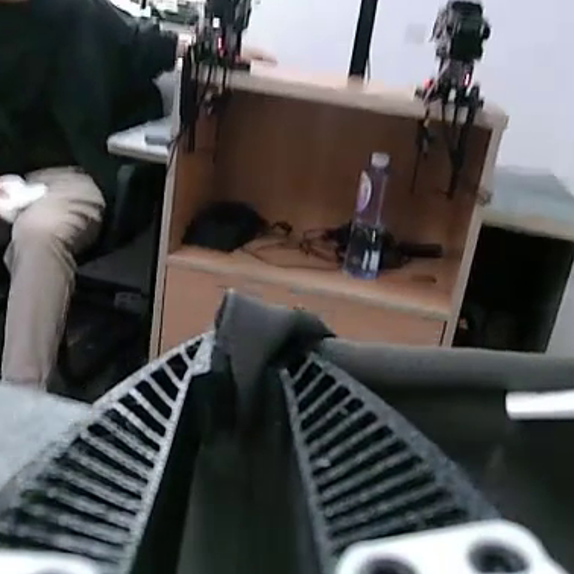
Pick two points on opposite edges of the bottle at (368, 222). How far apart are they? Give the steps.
Actual size ≈ 22.0 cm
Opposite edges: (358, 276), (383, 152)
Size in the image = √((383 - 358)² + (276 - 152)²) = 126 px
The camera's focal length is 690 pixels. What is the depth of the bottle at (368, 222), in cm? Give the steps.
Depth = focal length · actual size / size in the image = 690 · 22.0 / 126 = 120.5 cm
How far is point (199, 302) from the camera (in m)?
1.222
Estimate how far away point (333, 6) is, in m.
1.674
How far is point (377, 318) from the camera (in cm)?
114.0
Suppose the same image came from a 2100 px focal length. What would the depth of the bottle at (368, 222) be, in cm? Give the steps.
Depth = focal length · actual size / size in the image = 2100 · 22.0 / 126 = 366.7 cm
